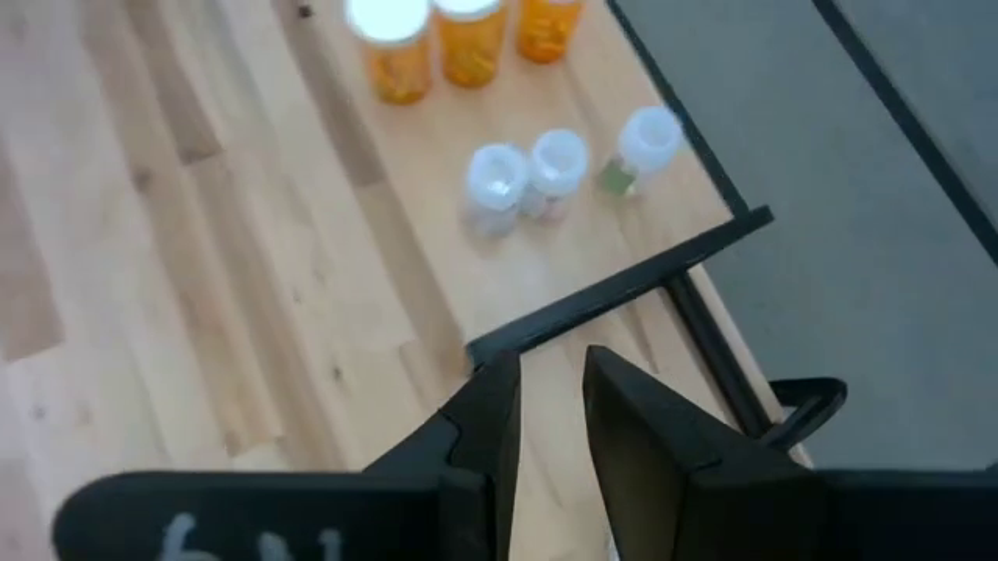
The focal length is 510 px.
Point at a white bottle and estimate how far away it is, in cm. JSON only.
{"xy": [649, 139], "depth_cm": 28.4}
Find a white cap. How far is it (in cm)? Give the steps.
Pixel: (496, 170)
Edge pixels: (486, 207), (507, 145)
Size in the image = √((507 - 486)² + (207 - 145)²) = 65 px
Actual size ≈ 3.4 cm
Distance = focal length · actual size / size in the image = 510 · 3.4 / 65 = 26.7 cm
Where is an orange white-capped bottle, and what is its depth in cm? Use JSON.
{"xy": [390, 22], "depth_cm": 27.4}
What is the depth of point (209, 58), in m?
0.49
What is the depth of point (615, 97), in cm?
35.4
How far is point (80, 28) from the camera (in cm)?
48.7
